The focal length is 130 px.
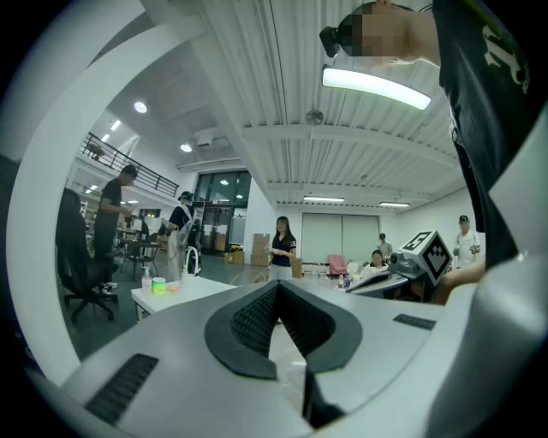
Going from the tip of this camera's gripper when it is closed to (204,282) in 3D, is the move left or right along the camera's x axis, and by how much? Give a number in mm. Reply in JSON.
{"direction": "left", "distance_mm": 700}

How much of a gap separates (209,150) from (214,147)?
0.595 metres

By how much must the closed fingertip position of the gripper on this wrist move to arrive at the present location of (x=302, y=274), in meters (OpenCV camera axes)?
(1.009, 2.137, 4.640)

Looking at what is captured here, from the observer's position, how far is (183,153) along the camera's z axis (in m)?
5.851

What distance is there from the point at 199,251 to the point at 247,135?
3227mm

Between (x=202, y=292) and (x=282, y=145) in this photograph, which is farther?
(x=282, y=145)

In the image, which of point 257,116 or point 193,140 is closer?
point 257,116

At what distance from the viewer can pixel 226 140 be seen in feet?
16.924

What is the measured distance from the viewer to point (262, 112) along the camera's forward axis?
149.0 centimetres

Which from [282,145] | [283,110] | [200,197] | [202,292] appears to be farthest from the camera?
[200,197]

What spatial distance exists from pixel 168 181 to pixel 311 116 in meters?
7.953

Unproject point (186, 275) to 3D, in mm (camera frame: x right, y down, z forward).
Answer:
(-765, 484, 913)

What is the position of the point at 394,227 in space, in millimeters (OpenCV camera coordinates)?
(5312, 406, 4640)

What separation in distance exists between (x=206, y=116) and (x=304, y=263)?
23.958 feet

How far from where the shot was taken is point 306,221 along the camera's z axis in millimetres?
5355

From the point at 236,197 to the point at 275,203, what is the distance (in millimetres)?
2299

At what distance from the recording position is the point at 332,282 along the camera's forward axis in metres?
3.832

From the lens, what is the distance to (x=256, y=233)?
16.962 feet

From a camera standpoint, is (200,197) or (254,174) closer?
(254,174)

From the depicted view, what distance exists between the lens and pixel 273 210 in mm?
5463

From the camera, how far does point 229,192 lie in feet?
20.804

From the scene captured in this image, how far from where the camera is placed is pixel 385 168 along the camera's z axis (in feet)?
7.417

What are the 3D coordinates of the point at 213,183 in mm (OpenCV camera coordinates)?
(-3498, -1934, 6643)

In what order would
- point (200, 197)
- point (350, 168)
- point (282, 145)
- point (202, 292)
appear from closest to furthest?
point (202, 292) → point (282, 145) → point (350, 168) → point (200, 197)

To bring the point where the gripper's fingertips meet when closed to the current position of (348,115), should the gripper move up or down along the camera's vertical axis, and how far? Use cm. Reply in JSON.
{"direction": "up", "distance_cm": 144.4}

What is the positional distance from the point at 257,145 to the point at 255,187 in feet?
11.885

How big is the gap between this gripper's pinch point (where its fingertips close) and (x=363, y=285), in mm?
174
